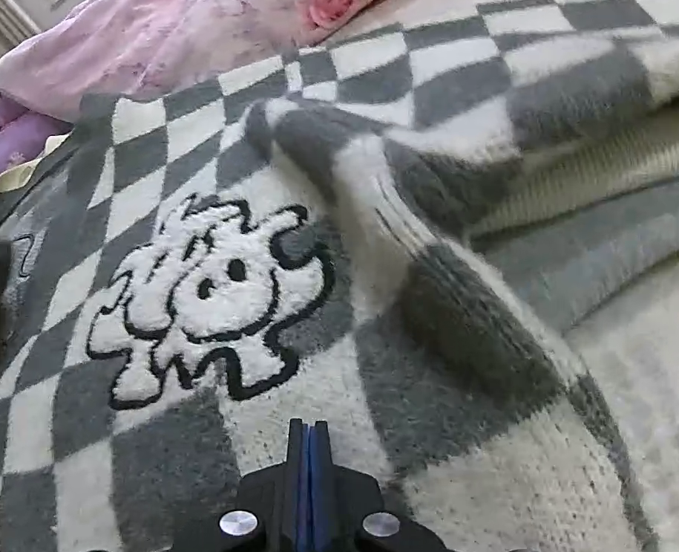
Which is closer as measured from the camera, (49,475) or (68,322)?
(49,475)

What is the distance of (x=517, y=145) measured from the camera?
0.429ft

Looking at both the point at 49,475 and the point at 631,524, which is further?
the point at 49,475

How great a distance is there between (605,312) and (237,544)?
104mm

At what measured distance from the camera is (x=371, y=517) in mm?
77

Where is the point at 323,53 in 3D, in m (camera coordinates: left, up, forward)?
(0.009, 0.155, 0.290)

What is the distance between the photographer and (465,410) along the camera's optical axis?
10.5 cm

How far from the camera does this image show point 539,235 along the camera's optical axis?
0.13 meters

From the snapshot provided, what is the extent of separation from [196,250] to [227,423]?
8.4 centimetres

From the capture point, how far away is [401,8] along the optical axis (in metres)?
0.32

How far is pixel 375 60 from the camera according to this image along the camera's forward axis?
0.25m

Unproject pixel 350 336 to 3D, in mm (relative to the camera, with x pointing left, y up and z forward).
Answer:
(-3, -17, 130)

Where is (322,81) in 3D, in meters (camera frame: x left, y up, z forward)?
(0.009, 0.118, 0.258)

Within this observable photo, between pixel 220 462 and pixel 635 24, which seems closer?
pixel 220 462

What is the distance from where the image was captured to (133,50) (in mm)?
393

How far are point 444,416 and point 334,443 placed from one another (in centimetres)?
2.9

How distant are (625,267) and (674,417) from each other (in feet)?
0.14

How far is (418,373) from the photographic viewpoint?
0.12 m

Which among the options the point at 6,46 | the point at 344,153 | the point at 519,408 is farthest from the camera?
the point at 6,46

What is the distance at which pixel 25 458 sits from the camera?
148 millimetres

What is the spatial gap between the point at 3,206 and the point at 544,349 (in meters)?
0.46

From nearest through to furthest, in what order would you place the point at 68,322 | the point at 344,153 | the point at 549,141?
the point at 549,141 < the point at 344,153 < the point at 68,322

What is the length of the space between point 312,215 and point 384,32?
190 mm
